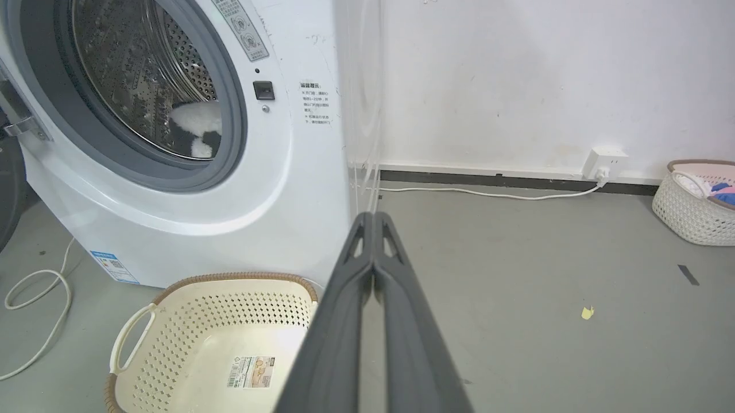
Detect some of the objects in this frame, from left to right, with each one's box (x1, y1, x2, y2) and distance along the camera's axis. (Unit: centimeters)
1. white washing machine: [0, 0, 383, 287]; 59.4 cm
2. beige plastic laundry basket: [106, 272, 318, 413]; 56.8 cm
3. white power cord: [380, 167, 609, 201]; 83.8 cm
4. white wall socket: [582, 147, 628, 181]; 81.3 cm

